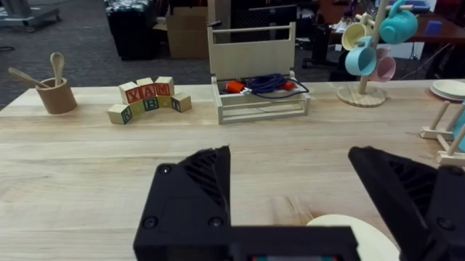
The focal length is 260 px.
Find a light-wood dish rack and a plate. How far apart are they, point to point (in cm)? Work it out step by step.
Light-wood dish rack: pixel (241, 60), depth: about 56.7 cm
Plate: pixel (376, 249), depth: about 30.7 cm
Offset in the image plane: about 32.5 cm
Depth offset = 56.7 - 30.7 = 26.0 cm
Total distance = sqrt(offset in the image plane^2 + depth offset^2) = sqrt(32.5^2 + 26.0^2) = 41.6 cm
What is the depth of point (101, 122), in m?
0.537
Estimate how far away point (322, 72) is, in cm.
224.3
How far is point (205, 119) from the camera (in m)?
0.539
